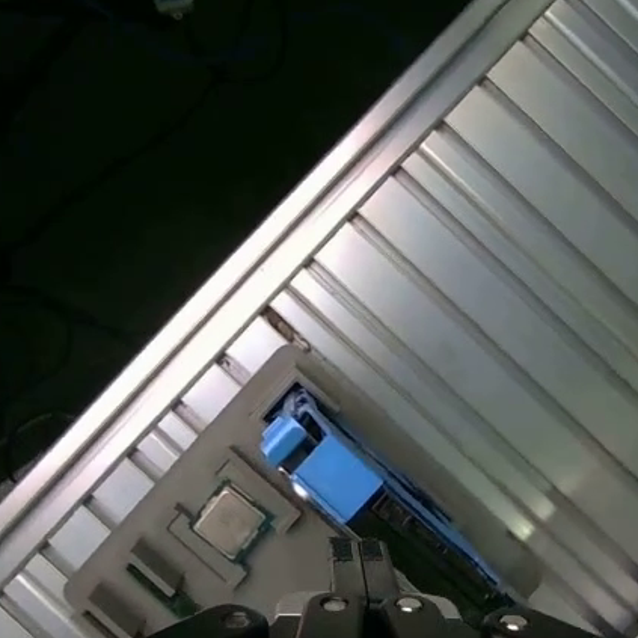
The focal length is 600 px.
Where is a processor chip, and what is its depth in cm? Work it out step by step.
Location: (230, 522)
Edge pixels: (206, 503), (253, 541)
Span in the image = √((253 − 206)² + (541 − 503)²) = 60 px
Physical span ≈ 3.6 cm
Depth = focal length × physical span / span in the image = 600 × 3.6 / 60 = 36.0 cm
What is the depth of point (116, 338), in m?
1.195
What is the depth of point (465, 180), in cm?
37.5
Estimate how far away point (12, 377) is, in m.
1.190
